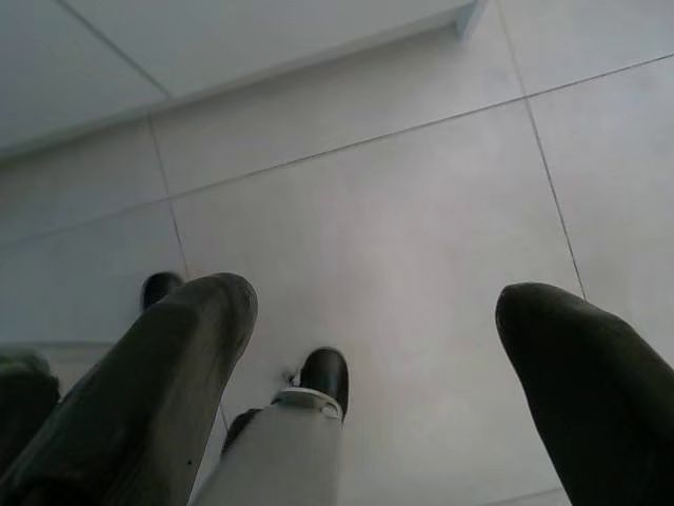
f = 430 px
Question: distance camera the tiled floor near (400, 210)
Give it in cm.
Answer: 63.0 centimeters.

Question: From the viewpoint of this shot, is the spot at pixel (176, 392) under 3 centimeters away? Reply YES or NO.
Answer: NO.

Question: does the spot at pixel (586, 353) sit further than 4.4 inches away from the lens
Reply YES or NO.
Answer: NO.

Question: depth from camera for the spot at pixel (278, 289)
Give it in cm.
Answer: 63.9 centimeters.

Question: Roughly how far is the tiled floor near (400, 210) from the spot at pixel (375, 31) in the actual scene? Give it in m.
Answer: 0.254 meters.

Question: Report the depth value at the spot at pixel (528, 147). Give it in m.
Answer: 0.623 meters.

